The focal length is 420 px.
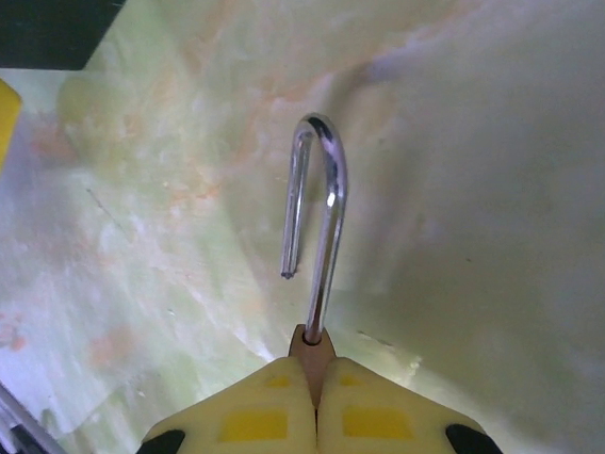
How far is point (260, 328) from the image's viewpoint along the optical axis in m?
0.137

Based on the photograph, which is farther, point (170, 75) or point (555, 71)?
point (170, 75)

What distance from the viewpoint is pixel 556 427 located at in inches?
3.18

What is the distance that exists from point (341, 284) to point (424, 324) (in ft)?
0.078

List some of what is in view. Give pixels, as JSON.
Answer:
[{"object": "padlock", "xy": [327, 238]}]

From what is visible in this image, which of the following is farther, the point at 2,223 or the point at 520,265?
the point at 2,223

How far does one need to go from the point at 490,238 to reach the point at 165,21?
0.118 meters

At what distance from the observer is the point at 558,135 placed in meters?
0.069

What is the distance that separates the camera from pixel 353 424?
7.1 cm

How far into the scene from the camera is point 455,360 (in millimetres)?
92

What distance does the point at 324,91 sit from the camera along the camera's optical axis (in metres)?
0.098

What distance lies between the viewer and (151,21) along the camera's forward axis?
0.449 ft

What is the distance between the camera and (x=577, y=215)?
0.070 meters

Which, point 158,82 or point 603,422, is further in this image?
point 158,82

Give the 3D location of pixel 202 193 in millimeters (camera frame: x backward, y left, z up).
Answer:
(-141, 34, 11)

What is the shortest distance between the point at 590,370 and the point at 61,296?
11.51 inches

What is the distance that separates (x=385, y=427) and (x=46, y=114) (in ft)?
0.754

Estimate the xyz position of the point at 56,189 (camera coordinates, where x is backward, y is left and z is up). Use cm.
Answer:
(-23.3, 13.8, 2.1)
